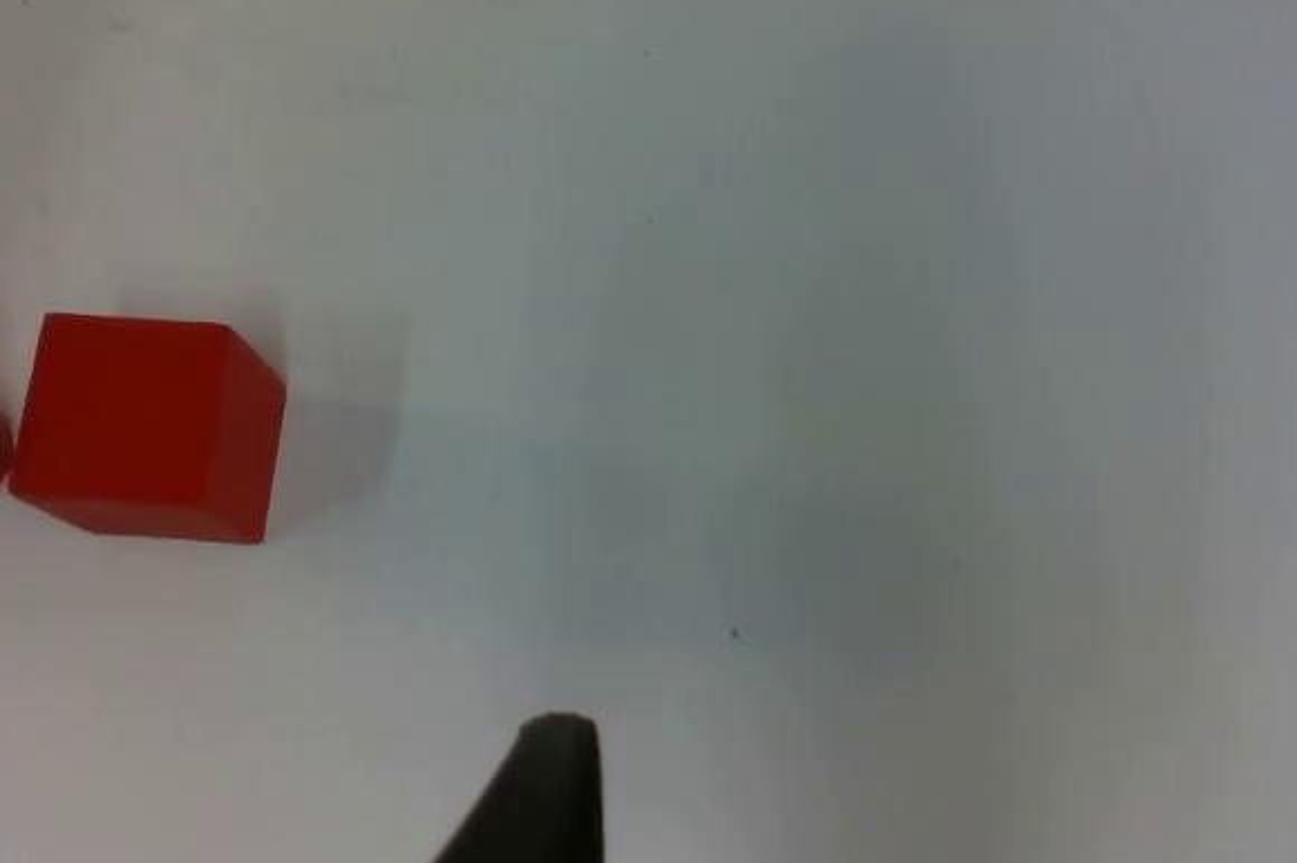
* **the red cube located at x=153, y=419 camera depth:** 33.6 centimetres
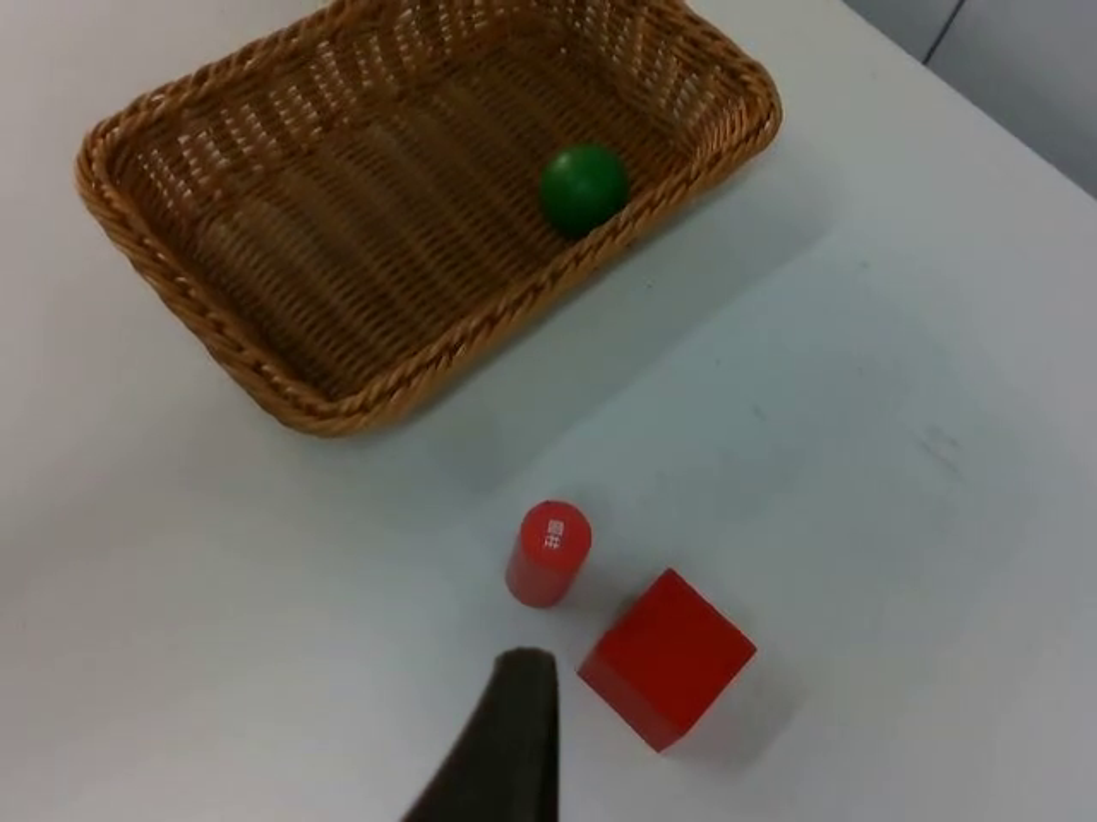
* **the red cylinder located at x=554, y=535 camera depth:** 41.1 centimetres
